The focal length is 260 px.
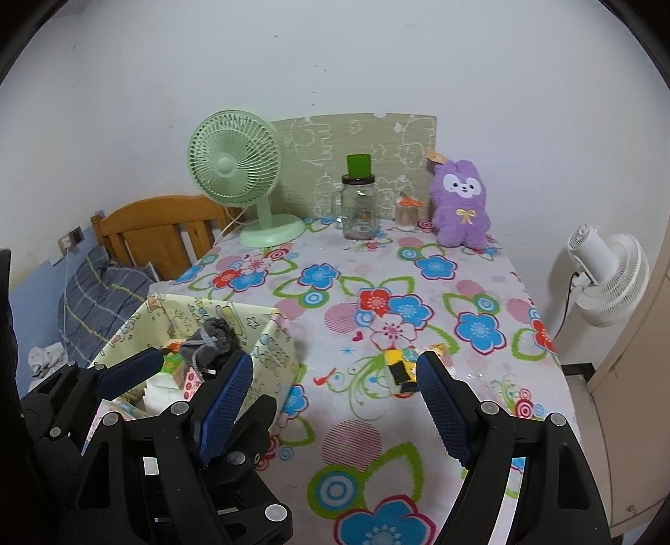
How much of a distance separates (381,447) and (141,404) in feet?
0.963

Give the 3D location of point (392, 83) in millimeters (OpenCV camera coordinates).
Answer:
(138, -457, 496)

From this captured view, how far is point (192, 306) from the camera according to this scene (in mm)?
272

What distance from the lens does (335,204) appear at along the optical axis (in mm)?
702

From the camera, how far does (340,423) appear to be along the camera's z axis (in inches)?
9.28

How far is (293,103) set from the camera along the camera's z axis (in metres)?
0.568

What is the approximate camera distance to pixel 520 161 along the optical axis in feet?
1.671

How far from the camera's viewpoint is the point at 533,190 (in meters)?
0.536

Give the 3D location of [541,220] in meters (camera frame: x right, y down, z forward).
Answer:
(0.595, -0.161, 0.568)

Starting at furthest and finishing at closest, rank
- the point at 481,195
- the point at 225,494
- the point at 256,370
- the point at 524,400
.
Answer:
the point at 481,195
the point at 524,400
the point at 256,370
the point at 225,494

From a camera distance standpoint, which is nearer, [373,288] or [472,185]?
[373,288]

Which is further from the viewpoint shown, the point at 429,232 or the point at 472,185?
the point at 429,232

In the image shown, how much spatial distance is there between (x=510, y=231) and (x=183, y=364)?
2.623ft

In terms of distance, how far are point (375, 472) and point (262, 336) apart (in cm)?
16.6

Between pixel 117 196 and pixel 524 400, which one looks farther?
pixel 117 196

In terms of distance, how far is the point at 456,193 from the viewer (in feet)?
1.674

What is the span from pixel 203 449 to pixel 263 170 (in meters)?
0.494

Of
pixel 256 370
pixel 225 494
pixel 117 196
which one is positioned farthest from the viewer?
pixel 117 196

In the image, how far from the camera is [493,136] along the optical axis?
501 millimetres

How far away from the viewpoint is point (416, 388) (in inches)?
9.90

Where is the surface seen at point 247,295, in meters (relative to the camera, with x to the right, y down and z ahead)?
(-0.154, 0.040, 0.439)

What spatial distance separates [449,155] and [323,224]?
0.377 metres

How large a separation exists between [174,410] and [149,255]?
113.8 cm
